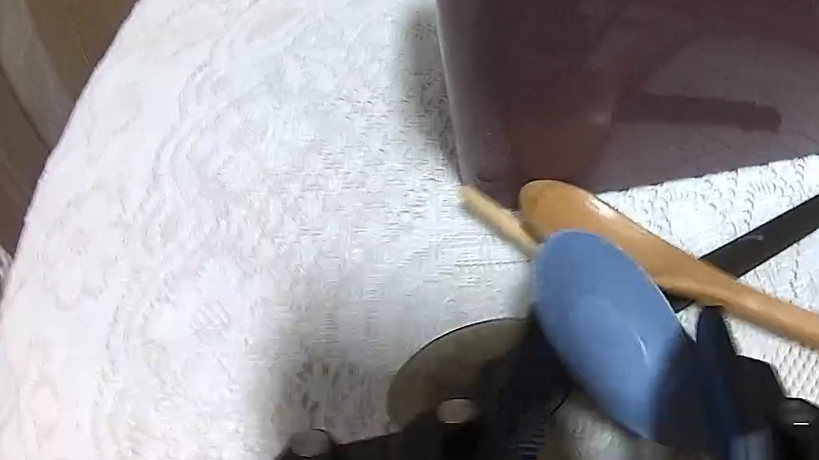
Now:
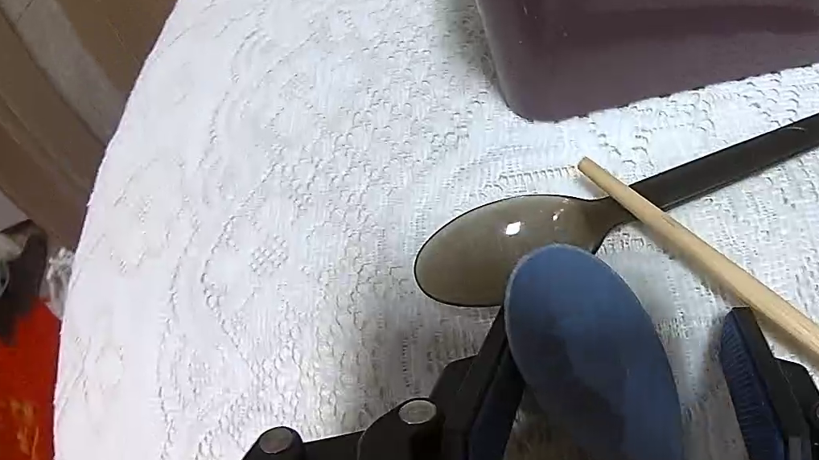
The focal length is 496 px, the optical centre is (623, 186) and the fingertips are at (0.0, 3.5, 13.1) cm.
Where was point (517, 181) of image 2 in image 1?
[472, 271]
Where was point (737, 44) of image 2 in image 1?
[698, 137]
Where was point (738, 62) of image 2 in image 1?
[698, 157]
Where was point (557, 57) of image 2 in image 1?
[522, 144]
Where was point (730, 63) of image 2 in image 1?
[690, 159]
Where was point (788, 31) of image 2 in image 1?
[749, 127]
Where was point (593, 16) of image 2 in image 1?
[562, 103]
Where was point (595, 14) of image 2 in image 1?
[565, 100]
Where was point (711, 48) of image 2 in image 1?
[672, 140]
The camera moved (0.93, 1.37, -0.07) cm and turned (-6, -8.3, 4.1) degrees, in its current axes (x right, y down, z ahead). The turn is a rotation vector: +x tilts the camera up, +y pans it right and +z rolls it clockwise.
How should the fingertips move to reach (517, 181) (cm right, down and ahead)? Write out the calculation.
In image 1: (472, 271)
Lens distortion: too large to triangulate
Estimated depth ≈ 14.7 cm
Right of the camera = (x - centre x) * depth / focal length = (517 - 623) * 14.7 / 496 = -3.1 cm
Down from the camera = (y - centre y) * depth / focal length = (181 - 186) * 14.7 / 496 = -0.1 cm
Offset = (right, down, depth) - fingertips = (-3.1, -0.1, 14.7) - (0.0, 3.5, 13.1) = (-3.1, -3.6, 1.6) cm
Would the fingertips close on that exact spot? no
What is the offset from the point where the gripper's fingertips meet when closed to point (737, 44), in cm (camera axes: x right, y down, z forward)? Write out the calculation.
In image 1: (698, 137)
Lens distortion: too large to triangulate
Estimated depth ≈ 15.4 cm
Right of the camera ≈ 3.7 cm
Down from the camera ≈ -4.6 cm
Offset = (right, down, depth) - fingertips = (3.7, -4.6, 15.4) - (0.0, 3.5, 13.1) = (3.7, -8.1, 2.3) cm
Would the fingertips close on that exact spot? no
